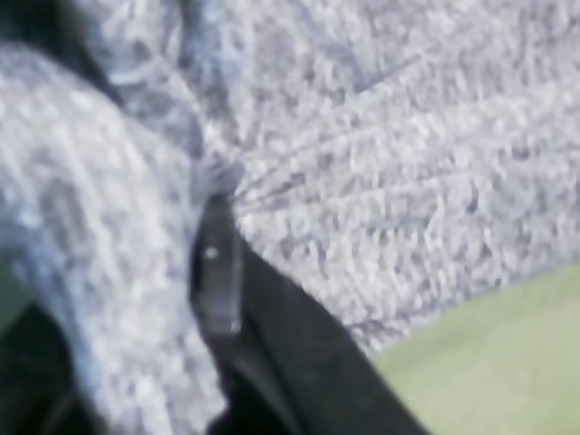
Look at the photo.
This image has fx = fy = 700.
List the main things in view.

A mottled grey cloth, a black gripper-like part and a plain light green surface are in view.

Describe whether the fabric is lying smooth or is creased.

The fabric is creased, with folds gathering towards the dark gripper-like part.

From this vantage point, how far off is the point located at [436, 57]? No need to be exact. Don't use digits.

seventeen centimetres

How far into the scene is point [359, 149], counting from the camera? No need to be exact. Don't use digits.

fifteen centimetres

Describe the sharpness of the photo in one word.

Blurry

